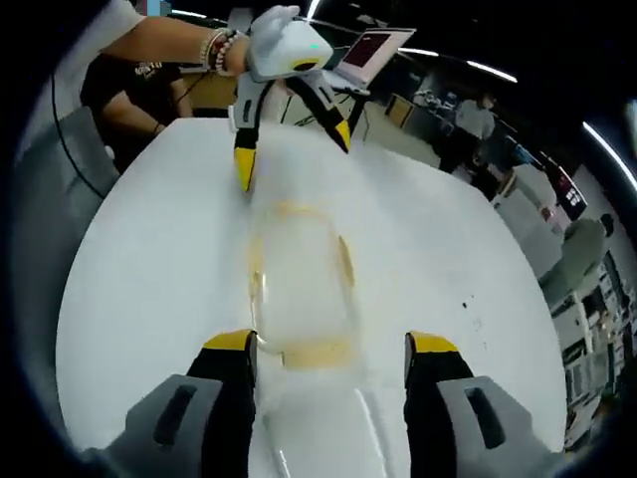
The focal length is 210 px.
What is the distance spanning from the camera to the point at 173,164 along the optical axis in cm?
27.9

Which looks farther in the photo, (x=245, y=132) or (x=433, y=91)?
(x=433, y=91)

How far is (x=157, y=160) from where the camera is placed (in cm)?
27.3

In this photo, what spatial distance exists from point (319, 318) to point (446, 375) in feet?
0.518

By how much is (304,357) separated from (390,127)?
471.0 centimetres

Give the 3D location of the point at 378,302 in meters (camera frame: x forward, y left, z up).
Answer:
(0.241, -0.063, -0.072)

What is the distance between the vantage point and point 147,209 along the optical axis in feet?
0.696

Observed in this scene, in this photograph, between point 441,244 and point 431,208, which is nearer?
point 441,244

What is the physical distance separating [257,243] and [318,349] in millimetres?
138

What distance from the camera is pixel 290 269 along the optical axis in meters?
0.233

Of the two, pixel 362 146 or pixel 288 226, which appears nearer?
pixel 288 226

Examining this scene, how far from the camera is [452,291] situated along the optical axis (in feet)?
0.964

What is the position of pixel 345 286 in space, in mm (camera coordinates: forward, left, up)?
(241, -23, -51)

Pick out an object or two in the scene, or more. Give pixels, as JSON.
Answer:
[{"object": "open laptop", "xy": [368, 50]}]

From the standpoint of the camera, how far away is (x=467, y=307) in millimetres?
282

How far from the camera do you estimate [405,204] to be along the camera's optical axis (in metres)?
0.410

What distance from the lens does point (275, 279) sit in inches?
8.64

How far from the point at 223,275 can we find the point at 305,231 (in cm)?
12.0
